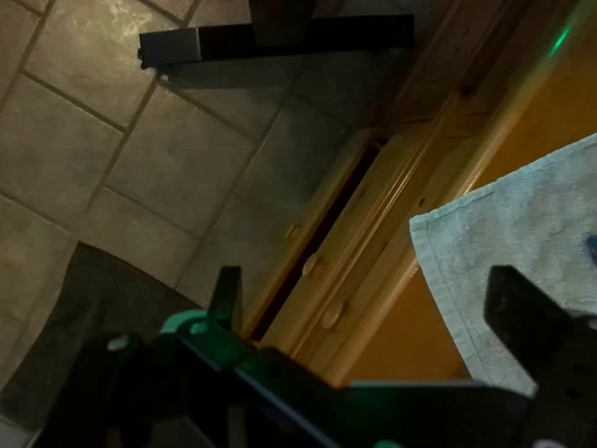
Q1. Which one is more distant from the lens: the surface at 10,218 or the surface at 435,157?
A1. the surface at 10,218

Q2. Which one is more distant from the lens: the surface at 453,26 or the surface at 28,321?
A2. the surface at 28,321

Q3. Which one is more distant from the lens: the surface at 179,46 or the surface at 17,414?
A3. the surface at 17,414

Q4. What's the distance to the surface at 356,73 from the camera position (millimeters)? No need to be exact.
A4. 1168mm

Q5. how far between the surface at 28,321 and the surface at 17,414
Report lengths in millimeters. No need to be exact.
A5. 287mm

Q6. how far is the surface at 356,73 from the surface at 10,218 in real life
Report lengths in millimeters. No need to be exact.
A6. 981mm

